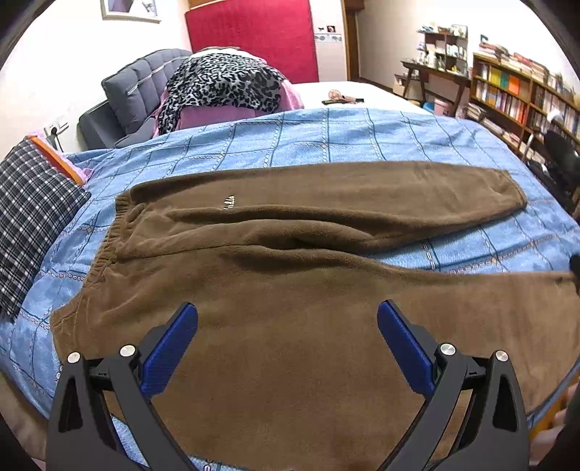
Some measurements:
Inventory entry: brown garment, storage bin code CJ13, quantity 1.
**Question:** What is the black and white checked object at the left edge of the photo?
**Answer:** It looks like a cushion.

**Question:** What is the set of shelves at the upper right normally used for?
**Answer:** It is normally used for storing books and other small items.

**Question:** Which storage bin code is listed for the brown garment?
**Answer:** The storage bin code listed is CJ13.

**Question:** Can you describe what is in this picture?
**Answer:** Two black gripper fingers with blue pads are held over a brown garment spread on a blue, denim-like cover, with a grey seat, shelves and other furniture in the room behind.

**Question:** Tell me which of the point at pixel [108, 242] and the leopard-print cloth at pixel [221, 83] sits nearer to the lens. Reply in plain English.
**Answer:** The point at pixel [108, 242] is in front.

